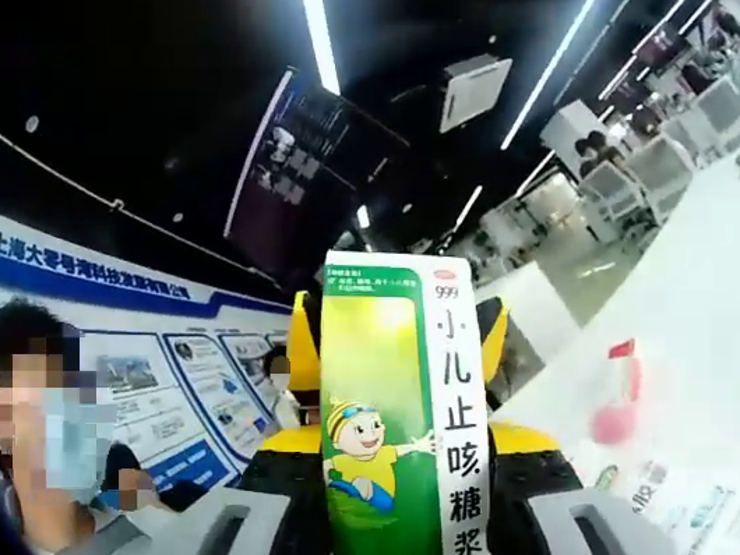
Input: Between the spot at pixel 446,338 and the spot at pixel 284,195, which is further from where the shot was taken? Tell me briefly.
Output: It's the spot at pixel 284,195.
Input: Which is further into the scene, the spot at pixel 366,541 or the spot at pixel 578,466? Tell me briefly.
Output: That would be the spot at pixel 578,466.
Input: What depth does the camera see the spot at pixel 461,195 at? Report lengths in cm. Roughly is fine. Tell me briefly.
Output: Roughly 506 cm from the viewpoint.
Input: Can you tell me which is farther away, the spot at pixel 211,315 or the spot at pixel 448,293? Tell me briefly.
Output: The spot at pixel 211,315 sits farther back.
